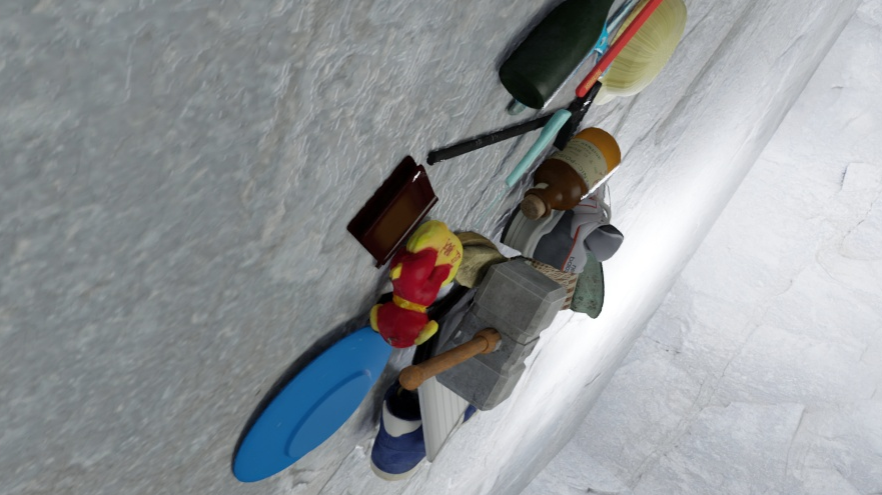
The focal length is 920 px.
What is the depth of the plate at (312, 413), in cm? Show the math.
Opposite edges: (381, 335), (237, 479)
Physical size parallel to the image plane ≈ 21.7 cm
Apparent size = √((381 - 237)² + (479 - 335)²) = 204 px
Depth = focal length · physical size / apparent size = 920 · 21.7 / 204 = 97.9 cm
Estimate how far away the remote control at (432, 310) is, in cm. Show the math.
Opposite edges: (375, 298), (458, 297)
Physical size parallel to the image plane ≈ 9.3 cm
Apparent size = √((458 - 375)² + (298 - 297)²) = 83 px
Depth = focal length · physical size / apparent size = 920 · 9.3 / 83 = 103.1 cm
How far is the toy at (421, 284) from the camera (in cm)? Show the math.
Opposite edges: (445, 223), (392, 346)
Physical size parallel to the image plane ≈ 13.7 cm
Apparent size = √((445 - 392)² + (346 - 223)²) = 134 px
Depth = focal length · physical size / apparent size = 920 · 13.7 / 134 = 94.1 cm
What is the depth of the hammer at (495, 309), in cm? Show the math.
Opposite edges: (537, 270), (454, 393)
Physical size parallel to the image plane ≈ 15.9 cm
Apparent size = √((537 - 454)² + (393 - 270)²) = 148 px
Depth = focal length · physical size / apparent size = 920 · 15.9 / 148 = 98.8 cm
